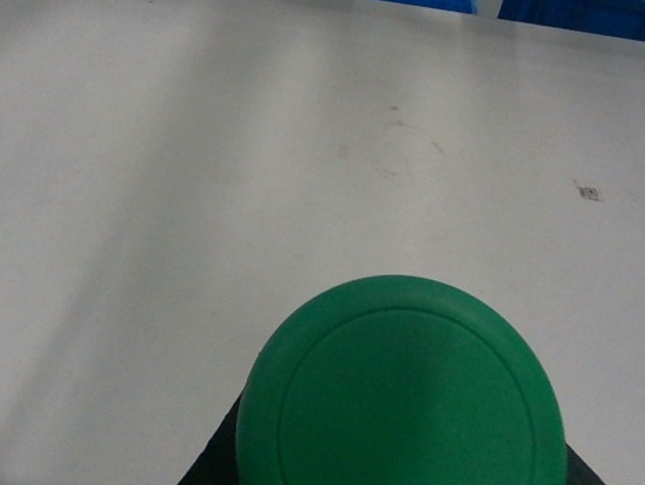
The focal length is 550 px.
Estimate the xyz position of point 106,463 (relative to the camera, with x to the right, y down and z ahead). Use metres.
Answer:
(-0.097, 0.100, 0.248)

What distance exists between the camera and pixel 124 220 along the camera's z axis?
1.127ft

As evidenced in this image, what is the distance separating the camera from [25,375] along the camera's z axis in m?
0.272

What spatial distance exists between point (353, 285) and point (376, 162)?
0.332m

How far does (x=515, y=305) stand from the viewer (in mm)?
325

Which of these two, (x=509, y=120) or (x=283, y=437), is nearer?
(x=283, y=437)

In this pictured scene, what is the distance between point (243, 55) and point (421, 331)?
44.8cm

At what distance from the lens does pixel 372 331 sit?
0.226 ft

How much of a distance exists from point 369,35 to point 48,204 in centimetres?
32.2

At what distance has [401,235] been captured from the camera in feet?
1.160

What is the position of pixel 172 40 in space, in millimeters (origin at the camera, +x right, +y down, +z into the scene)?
(-132, -178, 479)

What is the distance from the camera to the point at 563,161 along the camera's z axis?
1.363 feet

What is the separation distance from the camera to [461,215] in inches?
14.53

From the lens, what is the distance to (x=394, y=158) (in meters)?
0.400

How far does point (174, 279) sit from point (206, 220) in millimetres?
49

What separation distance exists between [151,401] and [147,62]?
0.304 metres

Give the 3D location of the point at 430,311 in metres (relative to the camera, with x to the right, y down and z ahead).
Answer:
(0.014, 0.009, 0.070)

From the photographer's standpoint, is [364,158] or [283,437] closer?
[283,437]

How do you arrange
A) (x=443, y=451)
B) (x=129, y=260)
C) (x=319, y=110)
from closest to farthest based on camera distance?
(x=443, y=451) → (x=129, y=260) → (x=319, y=110)

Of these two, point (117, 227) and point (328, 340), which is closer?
point (328, 340)

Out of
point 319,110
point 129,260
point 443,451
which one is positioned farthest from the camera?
point 319,110

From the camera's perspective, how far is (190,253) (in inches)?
13.02
